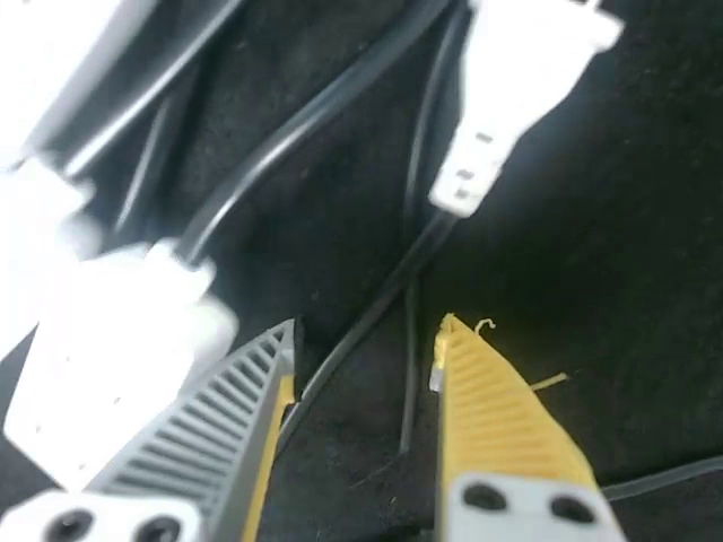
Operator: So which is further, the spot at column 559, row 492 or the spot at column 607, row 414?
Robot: spot at column 607, row 414
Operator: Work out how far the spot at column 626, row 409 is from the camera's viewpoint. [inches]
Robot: 5.5
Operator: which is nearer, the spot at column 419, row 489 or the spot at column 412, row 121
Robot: spot at column 412, row 121
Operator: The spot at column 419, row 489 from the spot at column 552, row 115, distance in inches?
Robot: 4.2
